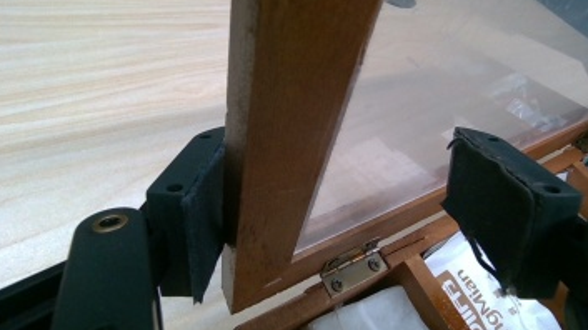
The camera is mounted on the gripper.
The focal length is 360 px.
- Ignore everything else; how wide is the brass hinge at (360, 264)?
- About 10 millimeters.
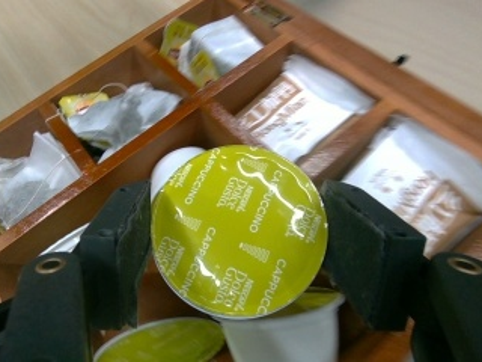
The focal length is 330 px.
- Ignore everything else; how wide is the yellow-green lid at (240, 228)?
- About 47 millimeters.
